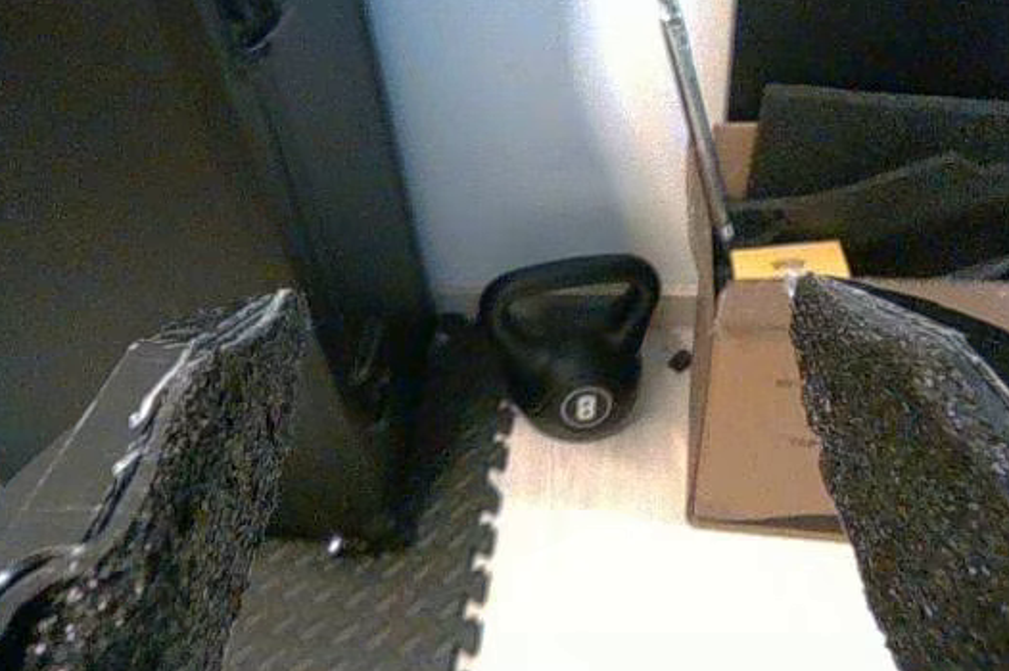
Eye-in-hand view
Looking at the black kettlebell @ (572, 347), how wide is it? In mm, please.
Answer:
167 mm
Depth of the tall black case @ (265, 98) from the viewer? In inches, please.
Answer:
21.1 in
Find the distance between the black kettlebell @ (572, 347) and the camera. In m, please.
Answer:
0.896 m
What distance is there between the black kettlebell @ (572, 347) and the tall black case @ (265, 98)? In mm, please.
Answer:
496 mm
